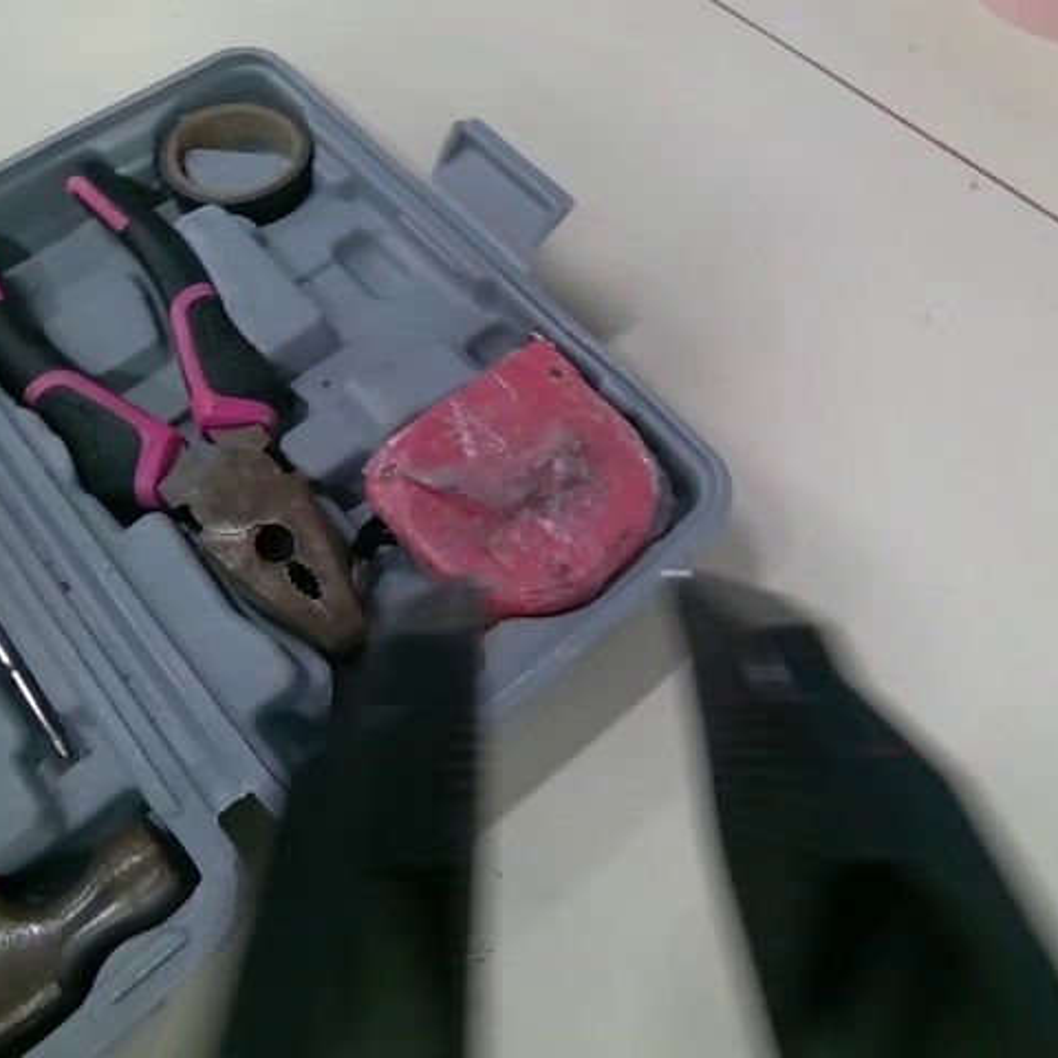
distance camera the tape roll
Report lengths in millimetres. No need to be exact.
245 millimetres

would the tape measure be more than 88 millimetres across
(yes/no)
No

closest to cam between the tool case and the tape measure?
The tape measure

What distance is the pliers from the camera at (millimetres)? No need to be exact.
189 millimetres

